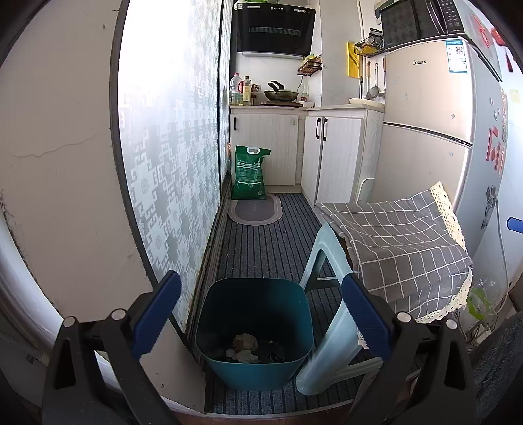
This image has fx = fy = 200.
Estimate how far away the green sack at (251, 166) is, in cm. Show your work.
Actual size: about 41.0 cm
Opposite edges: (248, 199), (253, 147)
Apparent size = sqrt((253 - 248)^2 + (199 - 147)^2) = 52 px
Depth = focal length * actual size / apparent size = 200 * 41.0 / 52 = 157.7 cm
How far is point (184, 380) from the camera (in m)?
0.278
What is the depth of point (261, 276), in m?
0.843
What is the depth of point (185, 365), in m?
0.307
